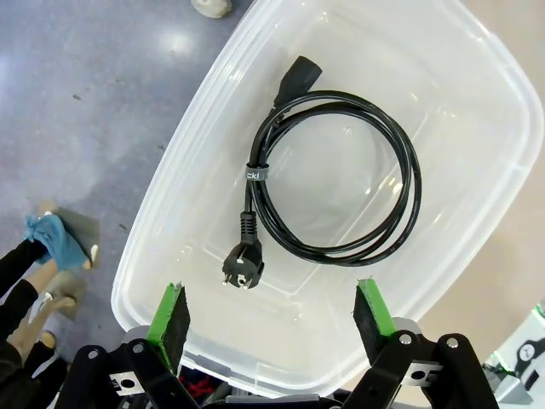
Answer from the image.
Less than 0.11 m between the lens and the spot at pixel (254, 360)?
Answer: no
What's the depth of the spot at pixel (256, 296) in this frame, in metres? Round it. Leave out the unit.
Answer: 0.33
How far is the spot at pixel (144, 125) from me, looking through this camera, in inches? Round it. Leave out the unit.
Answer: 44
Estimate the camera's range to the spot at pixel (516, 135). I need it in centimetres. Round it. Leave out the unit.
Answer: 17
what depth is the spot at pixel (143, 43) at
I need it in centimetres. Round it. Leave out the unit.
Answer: 100
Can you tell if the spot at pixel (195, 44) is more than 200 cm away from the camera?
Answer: no
